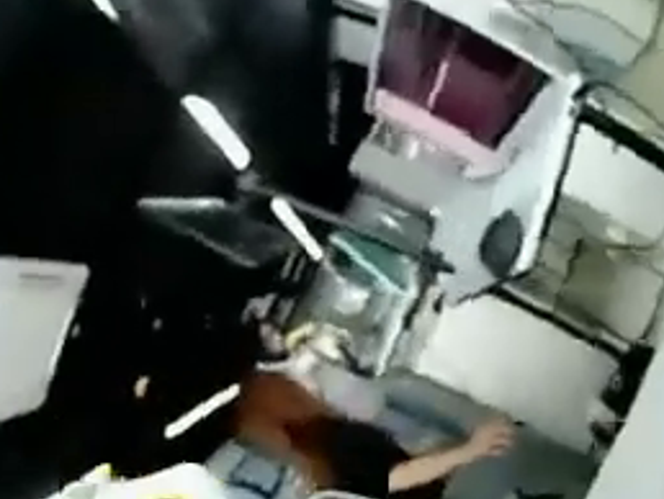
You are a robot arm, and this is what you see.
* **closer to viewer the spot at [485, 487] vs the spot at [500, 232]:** The spot at [500, 232]
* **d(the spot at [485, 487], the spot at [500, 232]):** 1.2 meters
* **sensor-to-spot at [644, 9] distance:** 2.9 meters
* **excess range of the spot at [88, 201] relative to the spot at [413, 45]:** 2.2 meters
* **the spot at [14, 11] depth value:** 1.8 meters
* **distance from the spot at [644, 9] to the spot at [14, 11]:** 3.6 meters
